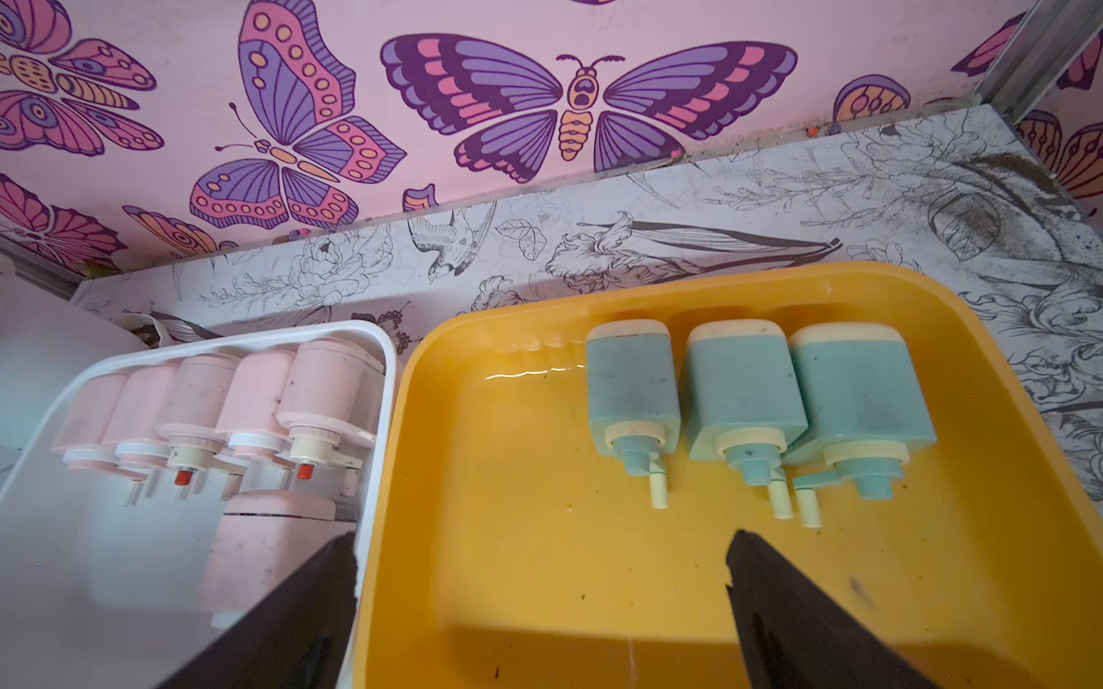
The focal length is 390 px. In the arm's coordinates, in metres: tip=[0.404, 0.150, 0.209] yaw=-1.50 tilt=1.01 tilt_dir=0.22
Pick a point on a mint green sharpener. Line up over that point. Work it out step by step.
Mint green sharpener: pixel (871, 424)
Going straight down, the gripper lands at: (610, 574)
Gap right in the image ≈ 0.141 m
Gap up in the image ≈ 0.060 m
Image right, in the arm's axes = (cos(yaw), sin(yaw)) = (cos(-1.50), sin(-1.50)) = (0.071, -0.997)
Image up, in the arm's axes = (-sin(yaw), cos(yaw)) = (0.997, 0.071)
Move = gap right × image right + gap up × image up = 0.141 × (0.071, -0.997) + 0.060 × (0.997, 0.071) = (0.070, -0.136) m
Target = tip + move = (0.404, 0.150) + (0.070, -0.136) = (0.474, 0.014) m
Length of the move = √(0.070² + (-0.136)²) = 0.153 m
Lined up before moving (within 0.02 m)? 0.153 ≥ 0.02, so no
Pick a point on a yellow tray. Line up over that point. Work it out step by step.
Yellow tray: pixel (534, 582)
Going straight down, the gripper lands at: (610, 574)
Gap right in the image ≈ -0.052 m
Gap up in the image ≈ -0.004 m
Image right, in the arm's axes = (cos(yaw), sin(yaw)) = (cos(-1.50), sin(-1.50)) = (0.071, -0.997)
Image up, in the arm's axes = (-sin(yaw), cos(yaw)) = (0.997, 0.071)
Move = gap right × image right + gap up × image up = -0.052 × (0.071, -0.997) + (-0.004) × (0.997, 0.071) = (-0.008, 0.052) m
Target = tip + move = (0.404, 0.150) + (-0.008, 0.052) = (0.396, 0.202) m
Length of the move = √((-0.008)² + 0.052²) = 0.053 m
Lined up before moving (within 0.02 m)? 0.053 ≥ 0.02, so no
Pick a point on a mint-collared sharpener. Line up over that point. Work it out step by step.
Mint-collared sharpener: pixel (629, 357)
Going straight down, the gripper lands at: (610, 574)
Gap right in the image ≈ 0.027 m
Gap up in the image ≈ 0.106 m
Image right, in the arm's axes = (cos(yaw), sin(yaw)) = (cos(-1.50), sin(-1.50)) = (0.071, -0.997)
Image up, in the arm's axes = (-sin(yaw), cos(yaw)) = (0.997, 0.071)
Move = gap right × image right + gap up × image up = 0.027 × (0.071, -0.997) + 0.106 × (0.997, 0.071) = (0.108, -0.019) m
Target = tip + move = (0.404, 0.150) + (0.108, -0.019) = (0.512, 0.131) m
Length of the move = √(0.108² + (-0.019)²) = 0.110 m
Lined up before moving (within 0.02 m)? 0.110 ≥ 0.02, so no
